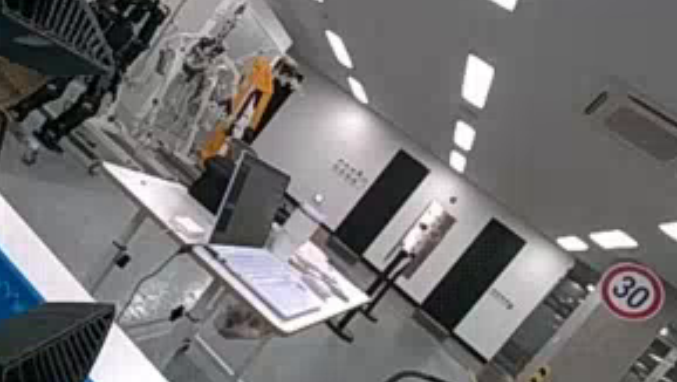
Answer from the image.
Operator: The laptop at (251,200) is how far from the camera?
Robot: About 125.6 centimeters
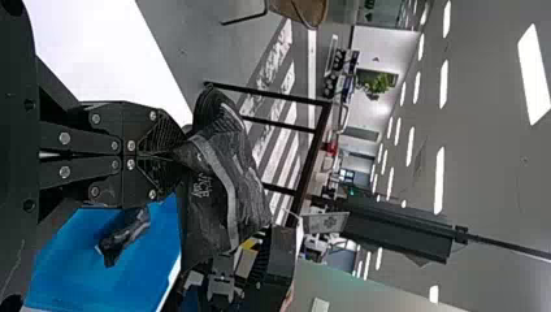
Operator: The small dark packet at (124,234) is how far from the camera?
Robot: About 47.5 centimeters
